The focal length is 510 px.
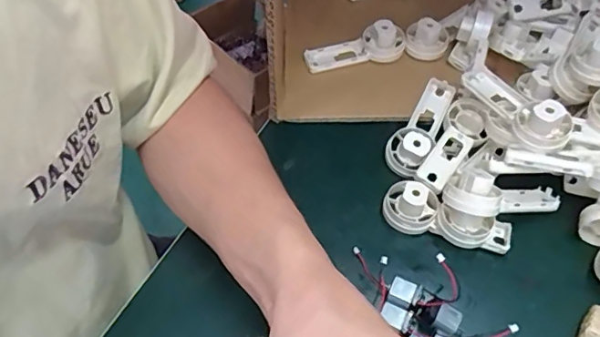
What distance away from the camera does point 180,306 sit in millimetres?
343

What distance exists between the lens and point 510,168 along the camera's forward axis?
1.221 ft

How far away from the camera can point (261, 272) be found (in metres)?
0.27

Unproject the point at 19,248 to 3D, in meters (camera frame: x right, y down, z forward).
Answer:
(-0.160, 0.046, 0.292)

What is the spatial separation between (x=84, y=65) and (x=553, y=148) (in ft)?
1.02

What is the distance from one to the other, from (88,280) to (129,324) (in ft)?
0.15

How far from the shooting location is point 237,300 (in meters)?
0.35

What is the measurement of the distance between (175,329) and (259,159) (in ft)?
0.41

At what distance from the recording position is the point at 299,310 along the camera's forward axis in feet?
0.77

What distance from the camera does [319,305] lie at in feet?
0.76

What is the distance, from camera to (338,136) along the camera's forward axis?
43.8 centimetres

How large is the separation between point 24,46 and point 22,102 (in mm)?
26

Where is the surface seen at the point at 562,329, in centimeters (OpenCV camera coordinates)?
(17.4, 10.7, 34.0)

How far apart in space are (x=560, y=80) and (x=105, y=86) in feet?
1.12

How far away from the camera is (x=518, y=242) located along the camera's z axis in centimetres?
37.5

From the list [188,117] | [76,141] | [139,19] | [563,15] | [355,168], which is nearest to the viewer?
[76,141]

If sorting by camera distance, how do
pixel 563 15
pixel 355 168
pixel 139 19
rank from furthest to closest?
pixel 563 15 → pixel 355 168 → pixel 139 19

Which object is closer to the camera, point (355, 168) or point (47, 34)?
point (47, 34)

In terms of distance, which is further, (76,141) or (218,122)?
(218,122)

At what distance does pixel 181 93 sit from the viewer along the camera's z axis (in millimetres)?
369

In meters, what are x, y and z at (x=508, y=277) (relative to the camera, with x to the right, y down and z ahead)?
(0.148, 0.077, 0.363)

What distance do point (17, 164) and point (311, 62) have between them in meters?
0.28

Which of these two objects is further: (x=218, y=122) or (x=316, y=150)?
(x=316, y=150)
